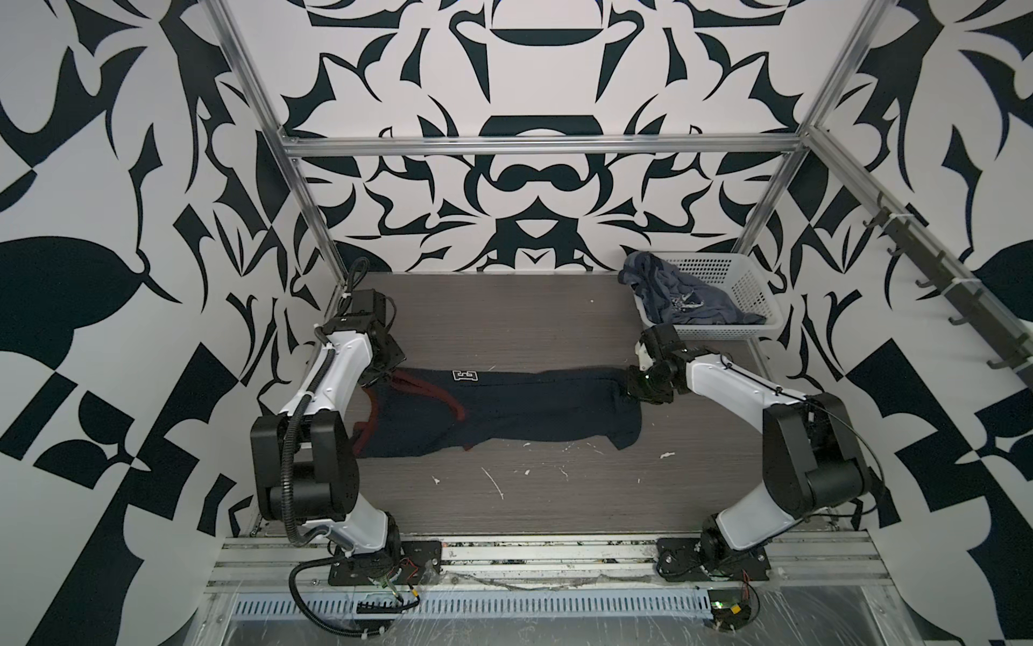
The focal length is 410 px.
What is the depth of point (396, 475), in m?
0.86
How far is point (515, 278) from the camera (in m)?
1.28
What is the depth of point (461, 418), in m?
0.92
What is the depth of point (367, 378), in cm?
79.5
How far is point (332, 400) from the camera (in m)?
0.49
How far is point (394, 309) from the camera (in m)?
0.77
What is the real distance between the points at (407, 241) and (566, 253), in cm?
47.2
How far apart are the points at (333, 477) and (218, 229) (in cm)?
59.6
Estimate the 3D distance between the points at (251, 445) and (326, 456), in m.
0.08
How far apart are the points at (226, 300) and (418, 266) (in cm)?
55.1
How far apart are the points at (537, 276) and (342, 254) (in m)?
0.59
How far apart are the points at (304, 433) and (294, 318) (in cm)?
63.6
